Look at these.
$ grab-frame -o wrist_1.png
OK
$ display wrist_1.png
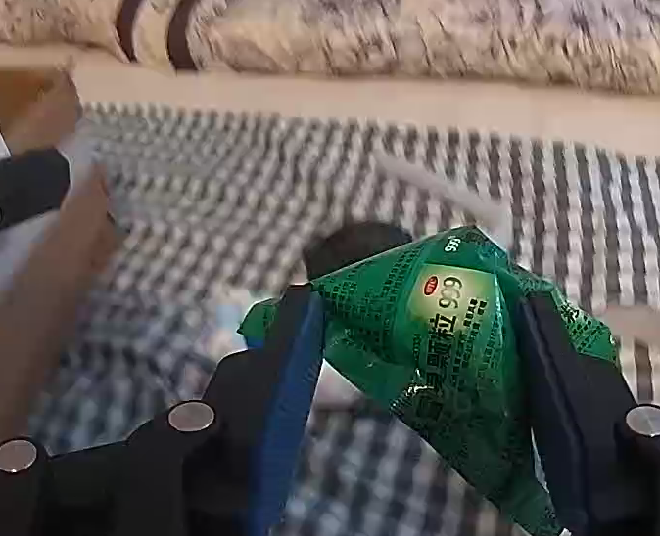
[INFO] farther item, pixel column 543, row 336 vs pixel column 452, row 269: pixel column 452, row 269
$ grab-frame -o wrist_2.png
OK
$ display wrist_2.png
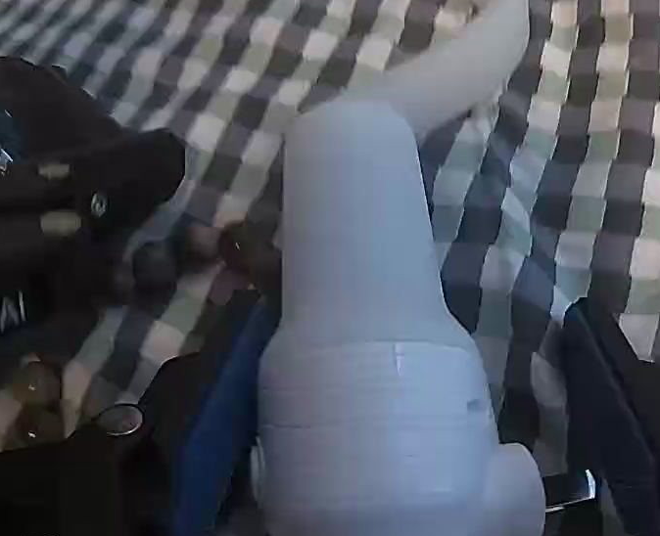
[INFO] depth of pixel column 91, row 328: 15.0 centimeters
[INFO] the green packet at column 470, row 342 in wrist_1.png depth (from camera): 11.0 centimeters
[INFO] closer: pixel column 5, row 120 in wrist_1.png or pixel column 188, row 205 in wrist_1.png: pixel column 5, row 120 in wrist_1.png
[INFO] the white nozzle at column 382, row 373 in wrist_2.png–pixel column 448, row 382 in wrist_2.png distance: 1.1 centimeters
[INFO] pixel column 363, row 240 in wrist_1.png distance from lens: 38.2 centimeters
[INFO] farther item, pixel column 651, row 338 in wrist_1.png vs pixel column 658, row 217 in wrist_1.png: pixel column 658, row 217 in wrist_1.png
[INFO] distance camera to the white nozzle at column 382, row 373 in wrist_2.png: 9.5 centimeters
